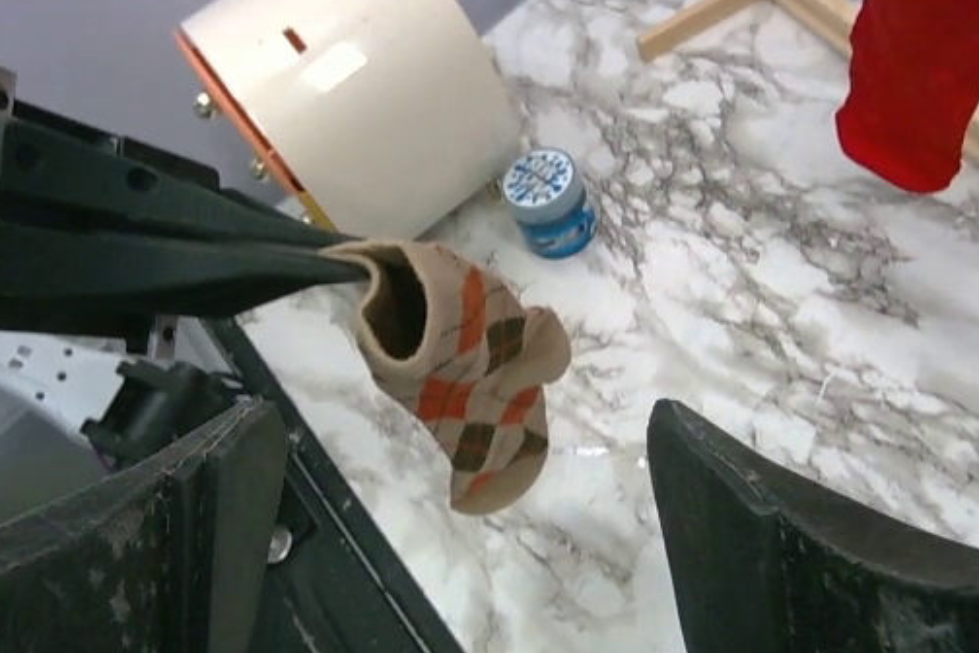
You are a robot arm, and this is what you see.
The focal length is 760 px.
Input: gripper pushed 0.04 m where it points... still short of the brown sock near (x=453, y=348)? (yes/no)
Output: yes
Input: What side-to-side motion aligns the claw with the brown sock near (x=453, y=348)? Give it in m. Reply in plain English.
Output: Around 0.007 m to the left.
